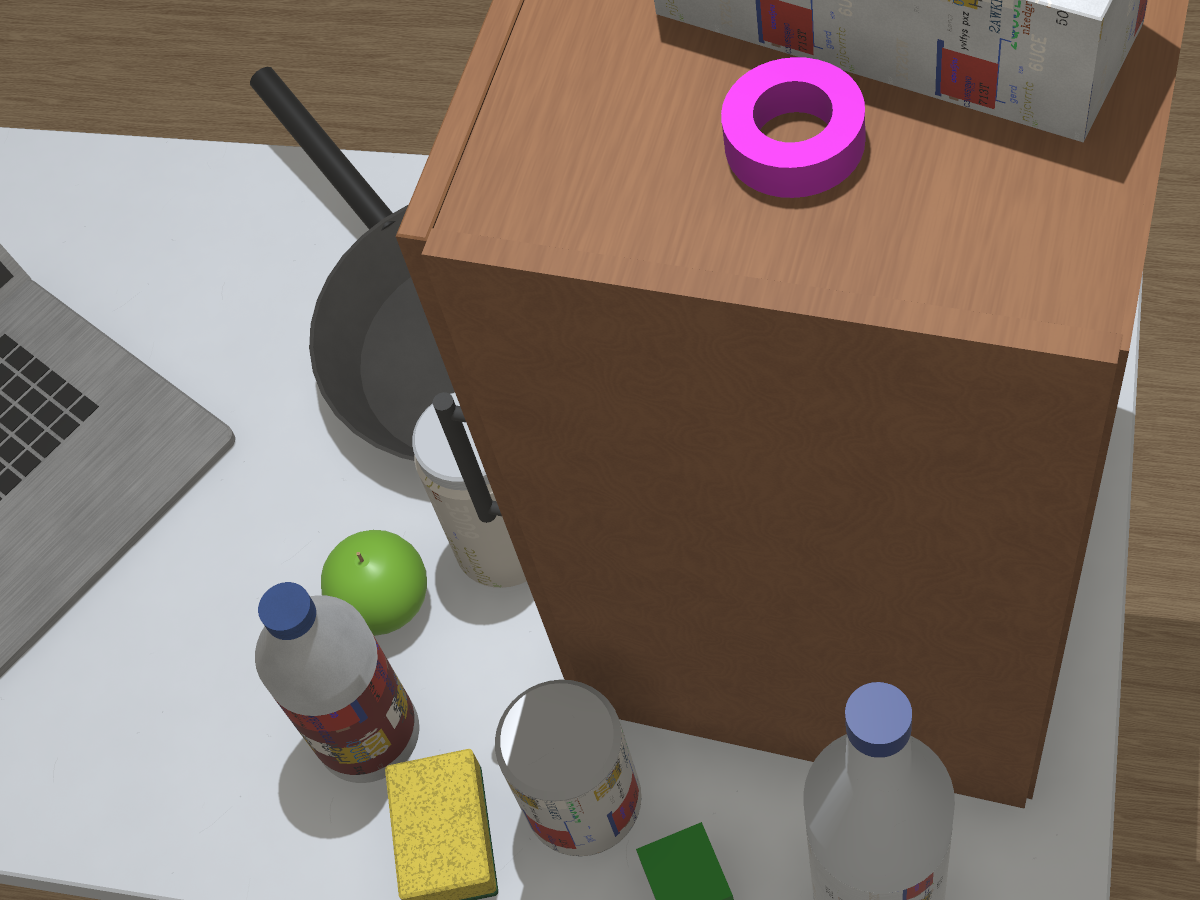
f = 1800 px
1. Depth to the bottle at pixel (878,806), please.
865 millimetres.
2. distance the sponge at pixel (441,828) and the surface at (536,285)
478 millimetres.
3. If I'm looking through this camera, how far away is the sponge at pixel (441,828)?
1097 millimetres.
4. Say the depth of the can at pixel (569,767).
1023 millimetres.
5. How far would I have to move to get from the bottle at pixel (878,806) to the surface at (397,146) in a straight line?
1707 millimetres.
